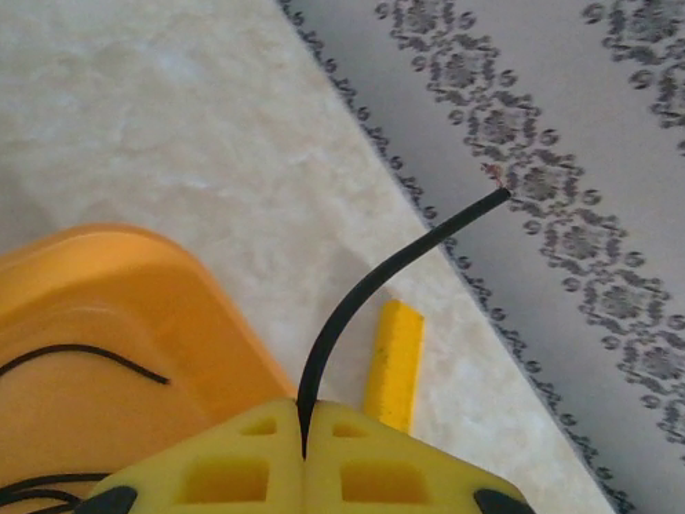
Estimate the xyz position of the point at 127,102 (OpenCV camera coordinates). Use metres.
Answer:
(-0.135, -0.097, 0.328)

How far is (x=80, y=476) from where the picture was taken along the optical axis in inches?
9.00

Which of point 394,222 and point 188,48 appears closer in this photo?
point 188,48

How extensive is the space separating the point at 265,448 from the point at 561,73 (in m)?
0.430

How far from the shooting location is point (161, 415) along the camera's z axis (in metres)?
0.264

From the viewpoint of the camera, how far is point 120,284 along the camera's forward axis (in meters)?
0.253

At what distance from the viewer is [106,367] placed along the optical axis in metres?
0.256

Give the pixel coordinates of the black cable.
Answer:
[350,298]

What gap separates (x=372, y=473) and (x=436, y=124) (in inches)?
18.21

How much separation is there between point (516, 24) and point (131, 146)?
12.24 inches

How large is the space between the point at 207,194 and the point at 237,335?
130mm

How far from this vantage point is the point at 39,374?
236mm

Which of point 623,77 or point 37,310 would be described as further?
point 623,77

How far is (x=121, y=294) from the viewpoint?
260 mm

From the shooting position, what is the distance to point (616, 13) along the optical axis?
39.0 cm

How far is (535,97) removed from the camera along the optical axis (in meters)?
0.444

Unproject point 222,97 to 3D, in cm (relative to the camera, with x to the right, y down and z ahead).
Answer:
(-8.6, -11.5, 38.1)

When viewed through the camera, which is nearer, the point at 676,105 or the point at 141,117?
the point at 141,117
